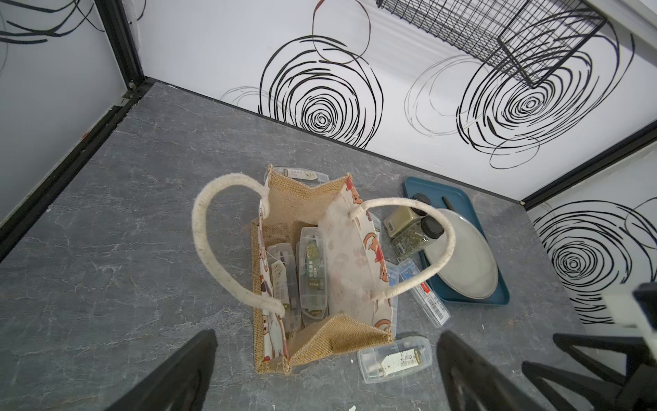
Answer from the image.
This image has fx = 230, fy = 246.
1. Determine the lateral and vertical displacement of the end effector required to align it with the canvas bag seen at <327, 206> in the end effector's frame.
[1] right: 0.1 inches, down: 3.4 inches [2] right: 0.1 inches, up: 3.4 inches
1
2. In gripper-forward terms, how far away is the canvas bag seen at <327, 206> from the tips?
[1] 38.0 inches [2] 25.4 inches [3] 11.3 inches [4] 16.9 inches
3
